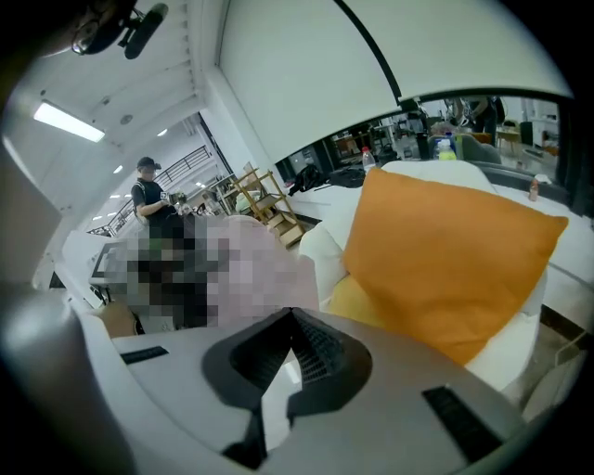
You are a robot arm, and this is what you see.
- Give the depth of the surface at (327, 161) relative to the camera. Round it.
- The depth at the surface at (327, 161) is 117 centimeters.
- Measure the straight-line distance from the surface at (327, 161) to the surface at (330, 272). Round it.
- As the crow flies, the surface at (327, 161) to the surface at (330, 272) is 105 centimeters.
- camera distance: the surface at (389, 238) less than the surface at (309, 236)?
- yes
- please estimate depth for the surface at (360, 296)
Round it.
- The distance from the camera to the surface at (360, 296) is 44 centimeters.
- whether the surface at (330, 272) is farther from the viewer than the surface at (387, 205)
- yes
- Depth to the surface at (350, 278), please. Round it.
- The surface at (350, 278) is at a depth of 52 centimeters.
